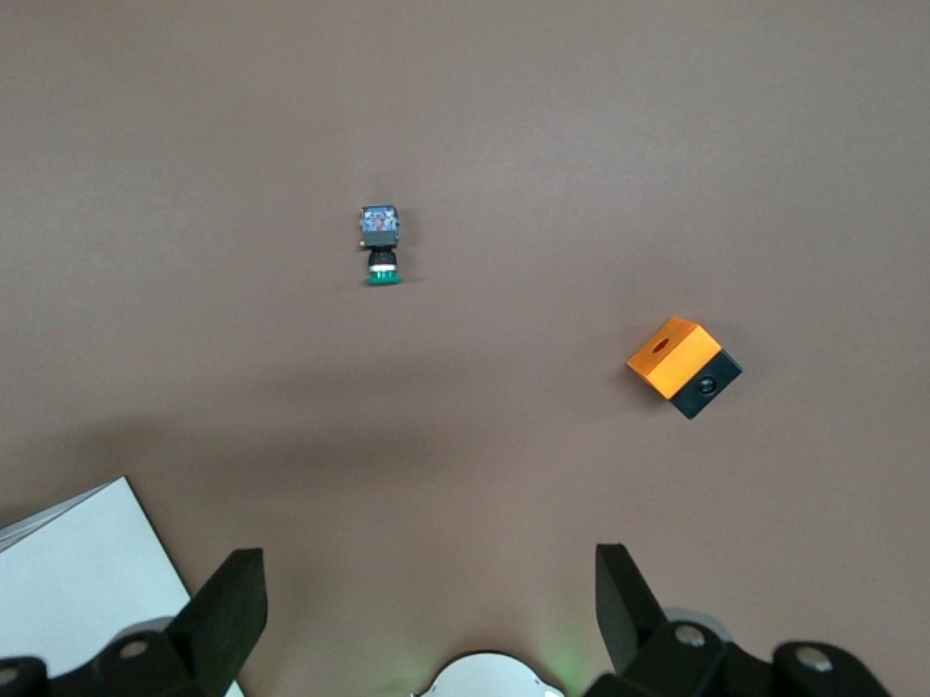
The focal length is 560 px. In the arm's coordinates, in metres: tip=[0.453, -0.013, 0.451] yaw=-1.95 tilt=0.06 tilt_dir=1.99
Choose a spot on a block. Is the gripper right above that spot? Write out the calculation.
Block: pixel (683, 365)
Spot straight below the gripper: (472, 338)
Offset right in the image: about 0.205 m
Offset up in the image: about -0.017 m
Image right, in the arm's axes = (cos(yaw), sin(yaw)) = (cos(-1.95), sin(-1.95)) = (-0.370, -0.929)
Image up, in the arm's axes = (-sin(yaw), cos(yaw)) = (0.929, -0.370)
Move = offset right * image right + offset up * image up = 0.205 * (-0.370, -0.929) + (-0.017) * (0.929, -0.370) = (-0.092, -0.184) m
New position = tip + move = (0.453, -0.013) + (-0.092, -0.184) = (0.361, -0.197) m
Distance to move = sqrt((-0.092)^2 + (-0.184)^2) = 0.206 m
Lined up (within 0.02 m)? 0.206 >= 0.02, so no
